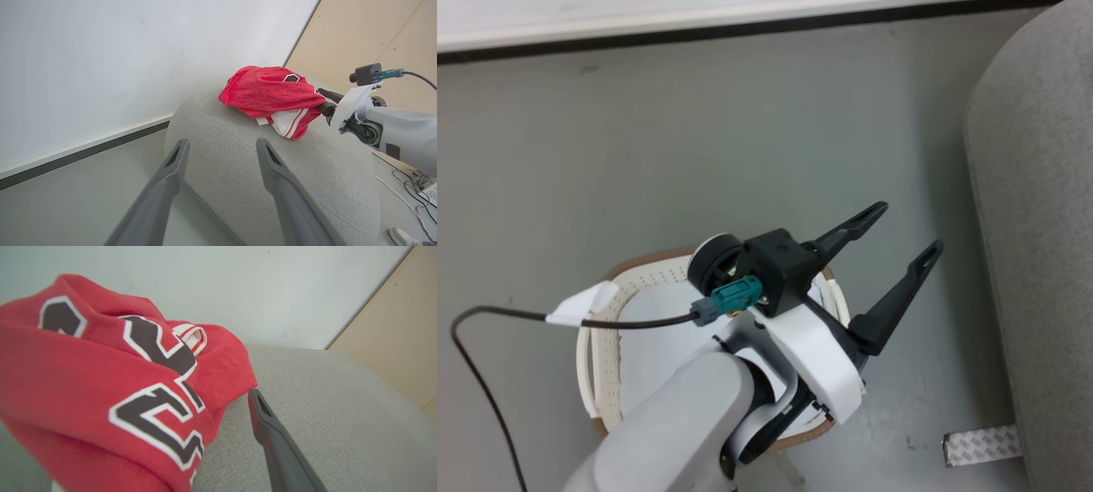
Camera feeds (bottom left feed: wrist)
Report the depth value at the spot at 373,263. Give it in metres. About 0.572 metres
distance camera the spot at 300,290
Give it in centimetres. About 61.6 centimetres
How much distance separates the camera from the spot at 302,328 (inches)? About 30.6 inches
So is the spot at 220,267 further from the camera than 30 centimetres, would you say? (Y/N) Y
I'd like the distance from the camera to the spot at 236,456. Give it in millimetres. About 167 millimetres
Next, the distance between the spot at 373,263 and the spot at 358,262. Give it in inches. About 2.4 inches
